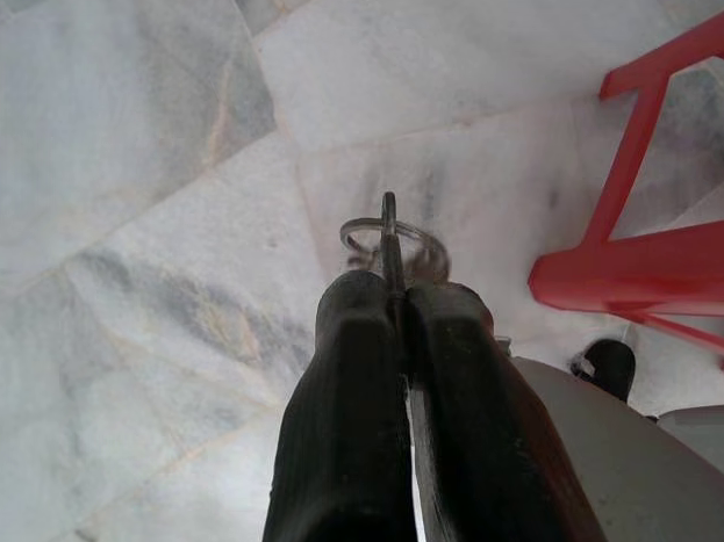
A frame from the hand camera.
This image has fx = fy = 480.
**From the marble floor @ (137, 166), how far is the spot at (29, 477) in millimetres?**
456

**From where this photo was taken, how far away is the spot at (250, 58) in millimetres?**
638

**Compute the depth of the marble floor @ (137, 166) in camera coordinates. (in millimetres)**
644

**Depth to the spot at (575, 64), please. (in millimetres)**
630

